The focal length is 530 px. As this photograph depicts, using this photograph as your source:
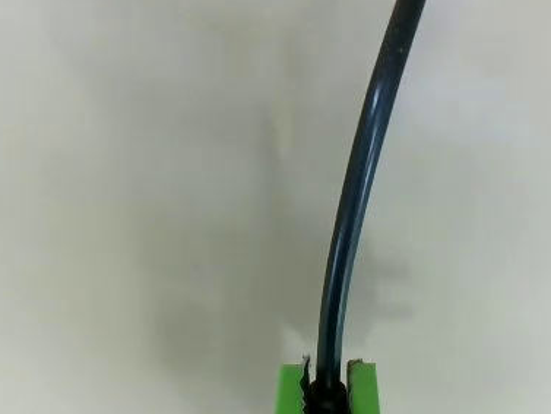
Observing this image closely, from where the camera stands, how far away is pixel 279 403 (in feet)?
0.399

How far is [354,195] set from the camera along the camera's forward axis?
116mm

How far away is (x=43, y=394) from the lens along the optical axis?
0.675 feet

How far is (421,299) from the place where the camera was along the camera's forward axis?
190 millimetres

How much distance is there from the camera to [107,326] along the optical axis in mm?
194

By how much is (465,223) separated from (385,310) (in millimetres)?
44

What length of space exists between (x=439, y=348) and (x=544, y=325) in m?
0.046

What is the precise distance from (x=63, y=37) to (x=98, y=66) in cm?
1.6

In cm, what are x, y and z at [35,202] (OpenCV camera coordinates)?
(-8.6, -0.3, 17.8)

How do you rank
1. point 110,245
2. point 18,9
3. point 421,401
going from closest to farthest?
1. point 18,9
2. point 110,245
3. point 421,401

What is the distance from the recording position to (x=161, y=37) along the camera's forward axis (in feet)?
0.527

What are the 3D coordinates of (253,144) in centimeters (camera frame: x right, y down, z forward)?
(-0.7, -2.0, 17.2)

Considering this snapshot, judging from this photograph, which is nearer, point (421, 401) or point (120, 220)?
point (120, 220)

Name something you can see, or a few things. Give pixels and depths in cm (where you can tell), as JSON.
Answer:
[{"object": "cable", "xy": [358, 198]}, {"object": "table", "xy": [70, 110], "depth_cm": 16.8}]

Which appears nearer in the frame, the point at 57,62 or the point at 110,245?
the point at 57,62

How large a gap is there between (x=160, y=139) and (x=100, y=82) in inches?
1.10

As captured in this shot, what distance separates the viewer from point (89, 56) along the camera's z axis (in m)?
0.162

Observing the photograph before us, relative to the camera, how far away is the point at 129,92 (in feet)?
0.546
